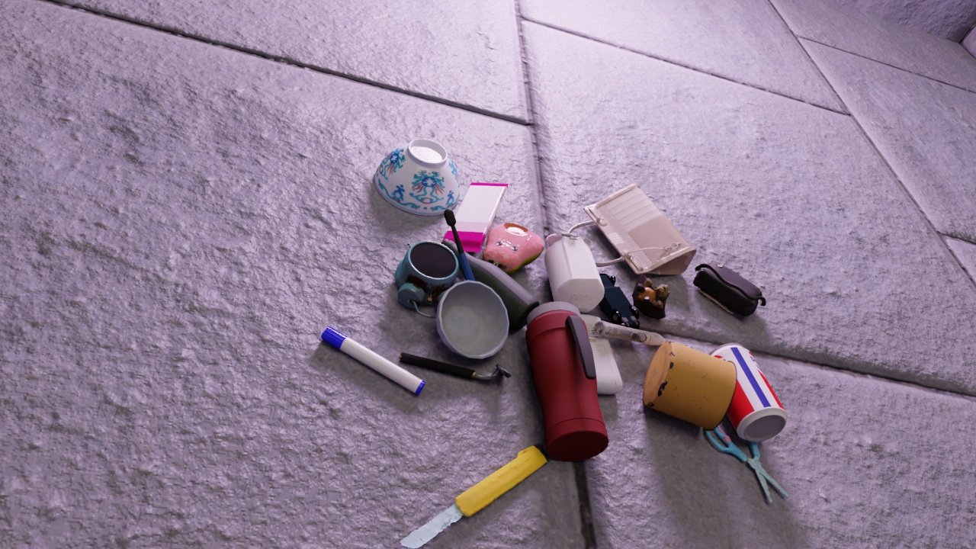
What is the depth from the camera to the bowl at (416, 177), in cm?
113.5
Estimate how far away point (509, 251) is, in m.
1.051
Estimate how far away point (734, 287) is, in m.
1.161
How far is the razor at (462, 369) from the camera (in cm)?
90.6
